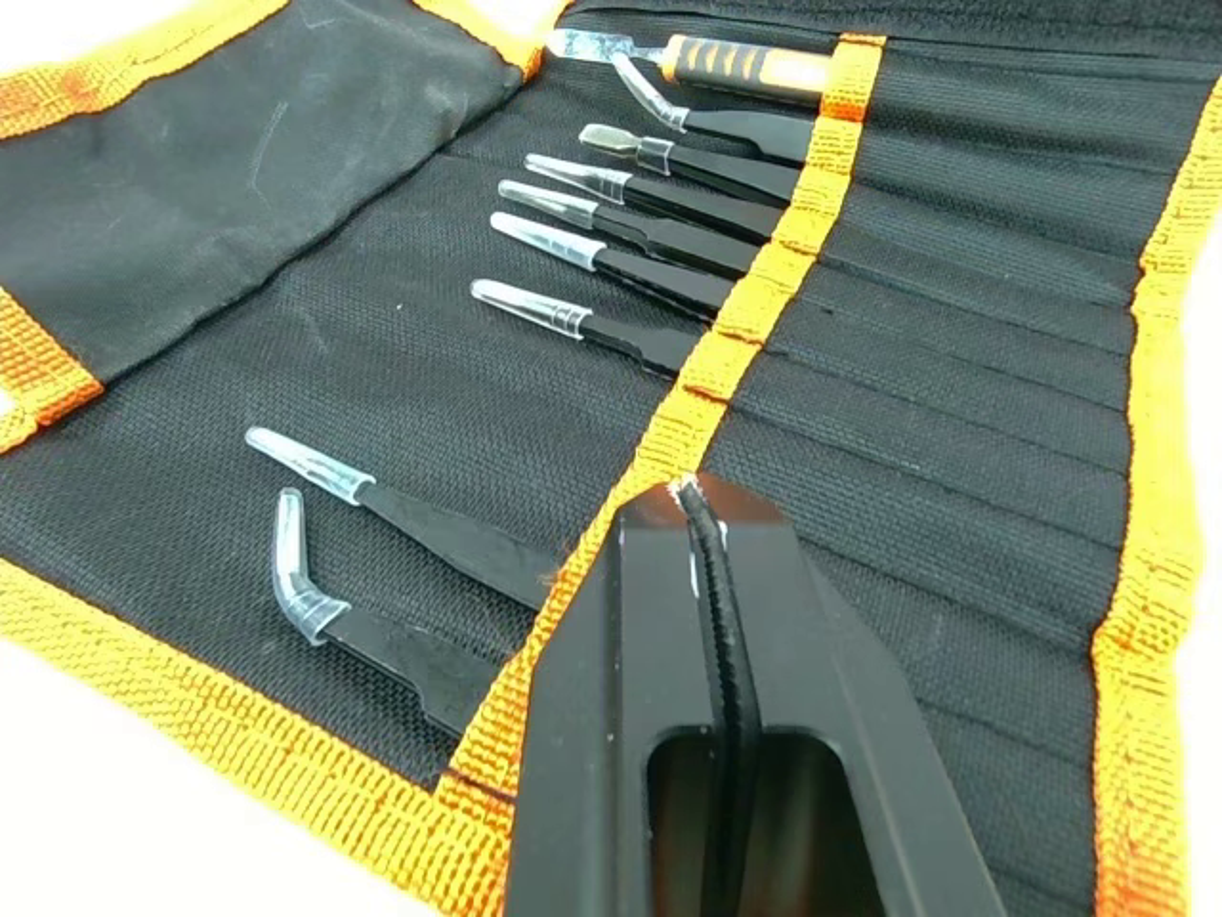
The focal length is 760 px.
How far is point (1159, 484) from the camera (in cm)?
11.1
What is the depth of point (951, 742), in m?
0.089
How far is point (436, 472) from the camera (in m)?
0.118
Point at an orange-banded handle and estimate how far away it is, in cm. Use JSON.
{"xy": [701, 62], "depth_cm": 17.5}
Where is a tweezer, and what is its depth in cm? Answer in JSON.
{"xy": [680, 243], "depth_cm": 15.2}
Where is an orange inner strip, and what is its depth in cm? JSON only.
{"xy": [1138, 765], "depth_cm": 8.7}
